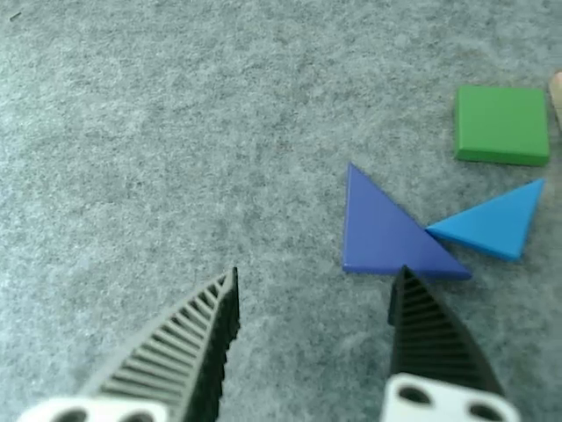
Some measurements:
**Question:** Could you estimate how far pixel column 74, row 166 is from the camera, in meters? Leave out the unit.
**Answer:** 0.190

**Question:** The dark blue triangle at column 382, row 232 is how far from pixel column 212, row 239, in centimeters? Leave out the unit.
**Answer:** 6.7

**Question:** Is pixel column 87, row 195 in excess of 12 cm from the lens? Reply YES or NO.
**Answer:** YES

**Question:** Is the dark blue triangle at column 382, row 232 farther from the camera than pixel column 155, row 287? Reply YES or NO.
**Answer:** NO

